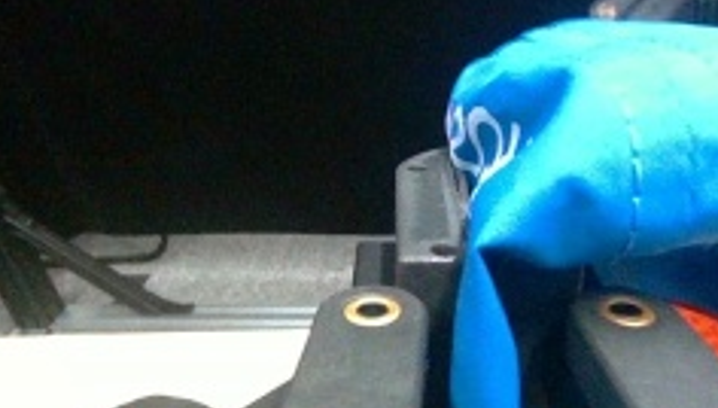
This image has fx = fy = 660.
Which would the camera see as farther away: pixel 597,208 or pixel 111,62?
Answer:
Pixel 111,62.
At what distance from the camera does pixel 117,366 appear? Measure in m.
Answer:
0.53 m.
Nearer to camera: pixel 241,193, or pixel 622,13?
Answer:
Pixel 622,13.
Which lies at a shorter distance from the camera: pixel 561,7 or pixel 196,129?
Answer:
Pixel 561,7.
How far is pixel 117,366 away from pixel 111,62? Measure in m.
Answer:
1.05 m.
